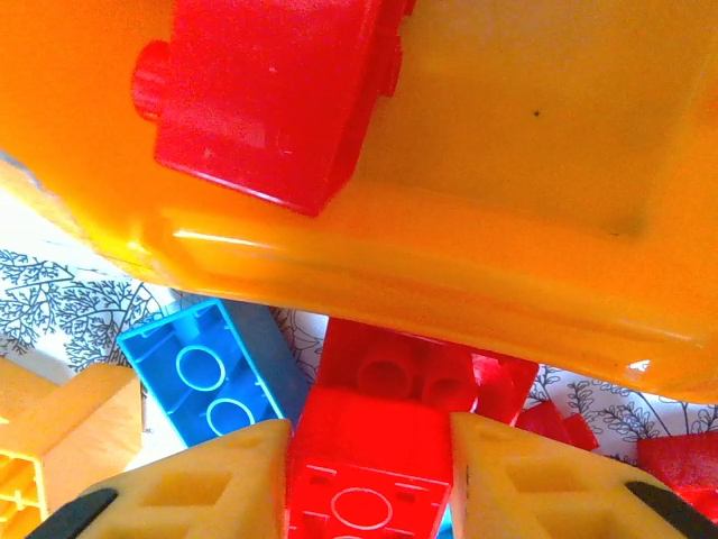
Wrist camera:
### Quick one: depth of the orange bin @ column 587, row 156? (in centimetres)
Approximately 10.0 cm

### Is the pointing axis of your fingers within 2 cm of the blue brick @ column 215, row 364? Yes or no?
No

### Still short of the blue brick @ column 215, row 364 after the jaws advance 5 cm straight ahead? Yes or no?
No

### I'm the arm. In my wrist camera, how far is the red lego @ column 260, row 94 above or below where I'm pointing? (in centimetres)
6.9 cm up

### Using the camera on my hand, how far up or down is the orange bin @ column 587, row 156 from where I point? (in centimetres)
5.3 cm up

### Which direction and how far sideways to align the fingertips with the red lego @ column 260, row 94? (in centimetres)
1.2 cm to the left

